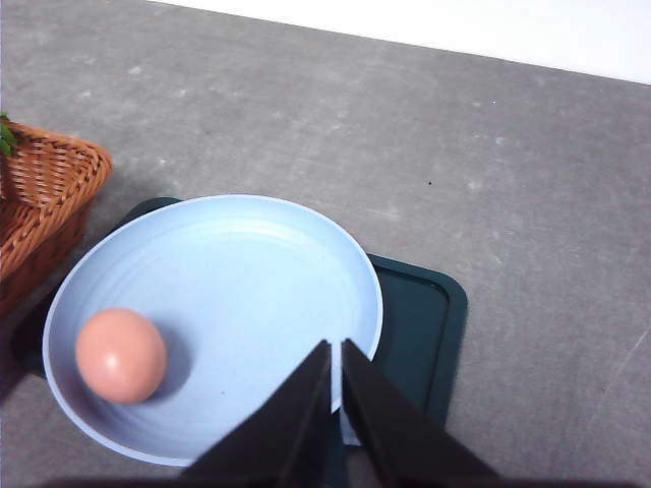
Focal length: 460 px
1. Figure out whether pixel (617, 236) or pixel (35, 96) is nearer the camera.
pixel (617, 236)
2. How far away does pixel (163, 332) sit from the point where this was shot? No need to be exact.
29 cm
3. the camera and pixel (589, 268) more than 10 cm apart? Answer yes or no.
yes
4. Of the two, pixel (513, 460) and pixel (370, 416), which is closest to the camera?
pixel (370, 416)
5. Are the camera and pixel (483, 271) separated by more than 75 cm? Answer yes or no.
no
